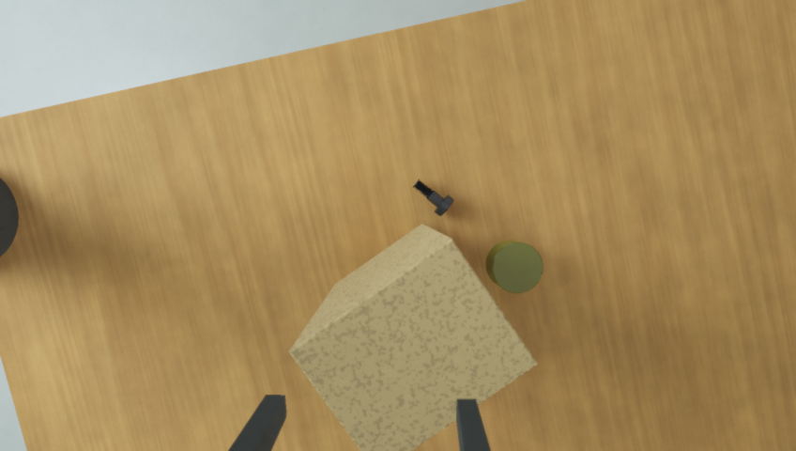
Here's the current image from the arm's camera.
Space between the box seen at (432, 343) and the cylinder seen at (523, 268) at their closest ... 22 millimeters
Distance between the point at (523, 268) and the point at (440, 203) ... 86 millimeters
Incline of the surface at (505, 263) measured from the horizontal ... 0°
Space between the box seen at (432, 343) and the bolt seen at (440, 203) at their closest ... 14 millimeters
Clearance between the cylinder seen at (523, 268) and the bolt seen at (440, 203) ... 54 millimeters
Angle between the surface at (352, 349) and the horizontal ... 0°
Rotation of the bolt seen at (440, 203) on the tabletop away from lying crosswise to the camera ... 39°
